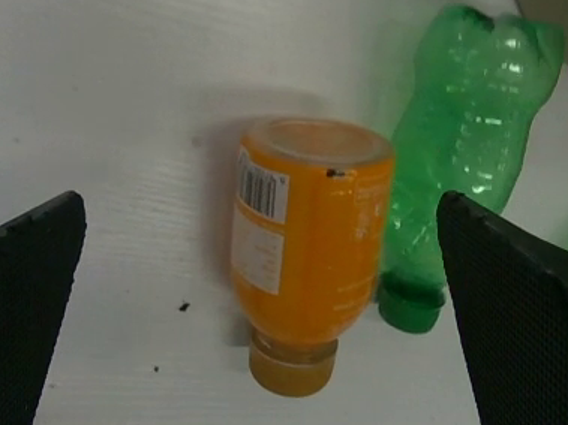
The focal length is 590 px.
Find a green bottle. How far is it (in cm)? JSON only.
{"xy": [487, 74], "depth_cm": 24.1}
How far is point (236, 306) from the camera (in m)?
0.280
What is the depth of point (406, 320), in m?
0.289
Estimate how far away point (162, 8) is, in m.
0.248
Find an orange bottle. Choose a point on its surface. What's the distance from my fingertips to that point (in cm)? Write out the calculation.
Where the fingertips would meet: at (253, 236), depth ≈ 14.8 cm
Orange bottle: at (313, 180), depth ≈ 21.1 cm
Ahead = object depth - fingertip depth = 21.1 - 14.8 = 6.3 cm
Right of the fingertips ≈ 1.8 cm
Down from the fingertips ≈ -1.0 cm
Total distance = √(ahead² + right² + down²) = √(6.3² + 1.8² + (-1.0)²) = 6.6 cm
